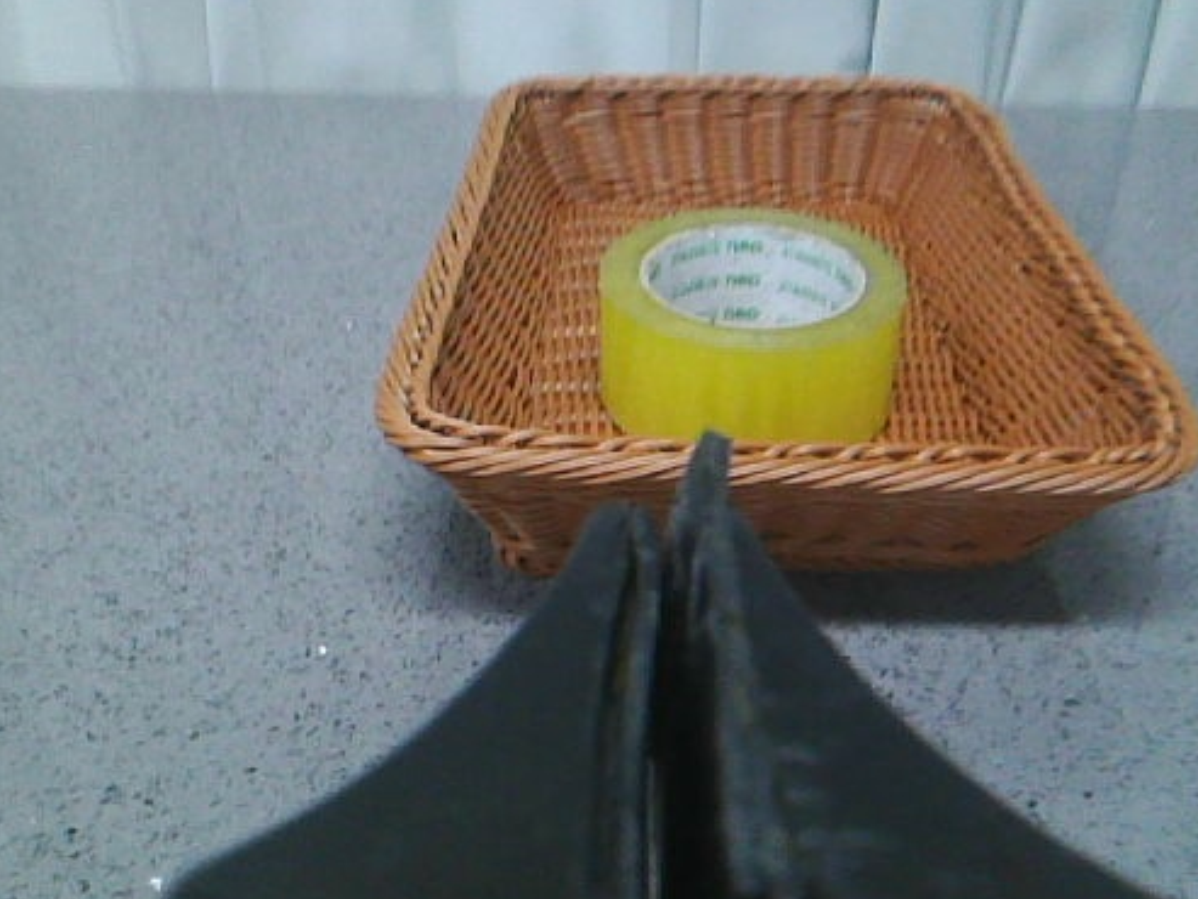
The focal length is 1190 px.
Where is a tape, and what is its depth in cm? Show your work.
Pixel: (727, 338)
Edge pixels: (601, 325), (900, 325)
Apparent size = 900 − 601 = 299 px
Actual size ≈ 10.2 cm
Depth = focal length × actual size ÷ apparent size = 1190 × 10.2 ÷ 299 = 40.6 cm
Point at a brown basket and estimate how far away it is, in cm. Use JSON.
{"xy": [1041, 411], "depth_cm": 41.7}
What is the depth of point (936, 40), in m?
0.783
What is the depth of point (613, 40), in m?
0.785
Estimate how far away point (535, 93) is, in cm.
60.0
